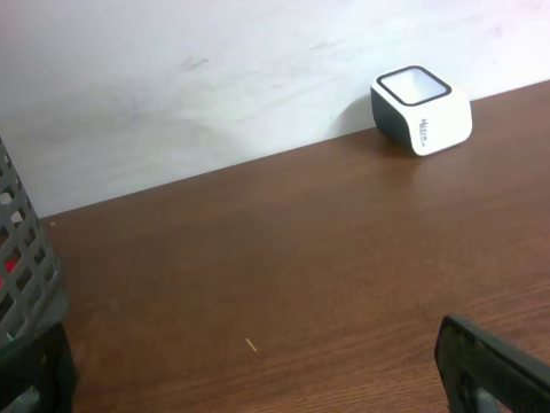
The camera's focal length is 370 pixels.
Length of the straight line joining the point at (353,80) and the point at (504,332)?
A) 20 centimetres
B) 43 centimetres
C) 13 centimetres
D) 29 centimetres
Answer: B
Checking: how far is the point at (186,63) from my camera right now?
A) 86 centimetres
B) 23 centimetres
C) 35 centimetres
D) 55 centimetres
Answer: D
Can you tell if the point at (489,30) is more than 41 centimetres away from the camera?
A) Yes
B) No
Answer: A
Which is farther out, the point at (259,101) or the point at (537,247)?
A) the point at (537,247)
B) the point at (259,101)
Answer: B
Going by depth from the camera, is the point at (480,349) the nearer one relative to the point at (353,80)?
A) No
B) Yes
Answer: B
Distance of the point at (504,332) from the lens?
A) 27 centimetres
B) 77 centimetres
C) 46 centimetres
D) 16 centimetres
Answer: A
